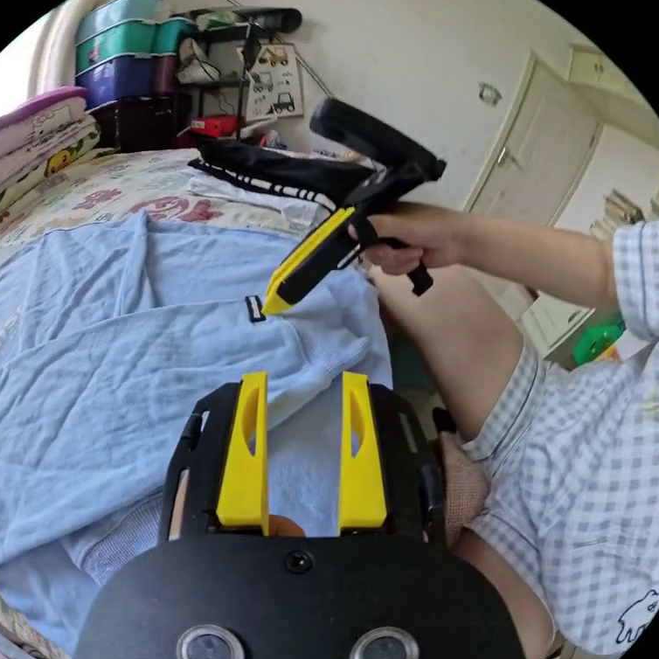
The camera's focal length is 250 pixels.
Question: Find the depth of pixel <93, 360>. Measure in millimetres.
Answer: Its depth is about 182 mm.

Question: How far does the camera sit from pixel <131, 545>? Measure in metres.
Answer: I'd say 0.099 m.

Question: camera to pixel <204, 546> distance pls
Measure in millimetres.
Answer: I'd say 37 mm.

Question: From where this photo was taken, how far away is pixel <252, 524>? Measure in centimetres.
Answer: That's 5.1 cm.

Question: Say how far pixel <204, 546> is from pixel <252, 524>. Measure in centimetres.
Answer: 1.6 cm

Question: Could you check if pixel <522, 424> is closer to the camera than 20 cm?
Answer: No.

